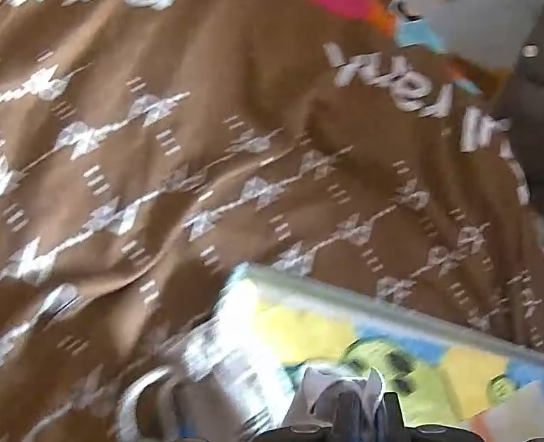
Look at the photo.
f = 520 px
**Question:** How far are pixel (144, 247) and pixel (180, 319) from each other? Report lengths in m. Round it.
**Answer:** approx 0.06 m

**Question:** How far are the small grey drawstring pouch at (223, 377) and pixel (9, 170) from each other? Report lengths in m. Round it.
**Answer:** approx 0.23 m

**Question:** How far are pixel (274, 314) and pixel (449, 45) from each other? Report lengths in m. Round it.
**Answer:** approx 0.83 m

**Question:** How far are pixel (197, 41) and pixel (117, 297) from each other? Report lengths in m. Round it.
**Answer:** approx 0.28 m

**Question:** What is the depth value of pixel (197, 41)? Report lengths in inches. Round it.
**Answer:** It's about 20 in away.

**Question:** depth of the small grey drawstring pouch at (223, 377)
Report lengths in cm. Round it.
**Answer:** About 28 cm.

